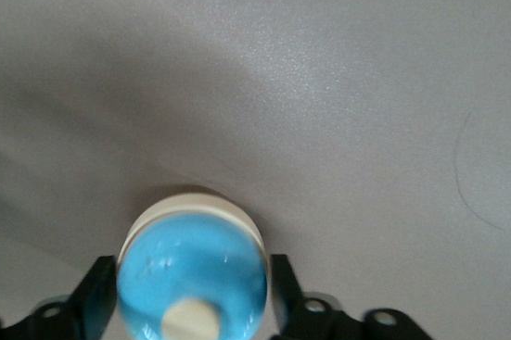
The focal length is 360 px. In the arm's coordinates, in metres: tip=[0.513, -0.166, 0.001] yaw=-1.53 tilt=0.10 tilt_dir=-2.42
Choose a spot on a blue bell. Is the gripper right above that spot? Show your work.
Blue bell: pixel (192, 276)
Where the gripper would land: (192, 269)
Gap right in the image: about 0.001 m
Gap up in the image: about 0.020 m
Image right, in the arm's axes = (cos(yaw), sin(yaw)) = (cos(-1.53), sin(-1.53)) = (0.041, -0.999)
Image up, in the arm's axes = (-sin(yaw), cos(yaw)) = (0.999, 0.041)
Move = gap right * image right + gap up * image up = 0.001 * (0.041, -0.999) + 0.020 * (0.999, 0.041) = (0.020, 0.000) m
New position = tip + move = (0.513, -0.166) + (0.020, 0.000) = (0.533, -0.166) m
Distance to move = sqrt(0.020^2 + 0.000^2) = 0.02000 m
Lined up (within 0.02 m)? 0.02000 >= 0.02, so no
